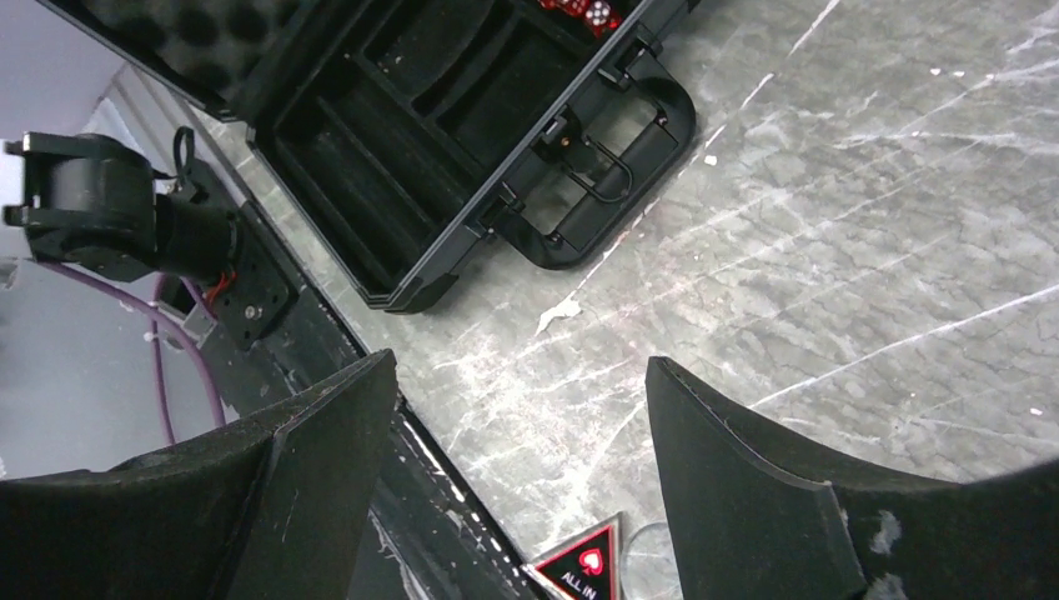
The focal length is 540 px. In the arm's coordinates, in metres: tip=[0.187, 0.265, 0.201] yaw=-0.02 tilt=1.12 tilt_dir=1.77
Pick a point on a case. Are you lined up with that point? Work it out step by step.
Case: pixel (417, 103)
Where the gripper would land if it went straight down: (661, 387)
Gap right in the picture ≈ -0.164 m
Gap up in the picture ≈ 0.208 m
Picture right, in the arm's axes = (cos(yaw), sin(yaw)) = (cos(-0.02), sin(-0.02)) = (1.000, -0.020)
Picture up, in the arm's axes = (-sin(yaw), cos(yaw)) = (0.020, 1.000)
Move = gap right × picture right + gap up × picture up = -0.164 × (1.000, -0.020) + 0.208 × (0.020, 1.000) = (-0.160, 0.211) m
New position = tip + move = (0.187, 0.265) + (-0.160, 0.211) = (0.027, 0.476) m
Distance to move = √((-0.160)² + 0.211²) = 0.265 m
Lined up (within 0.02 m)? 0.265 ≥ 0.02, so no
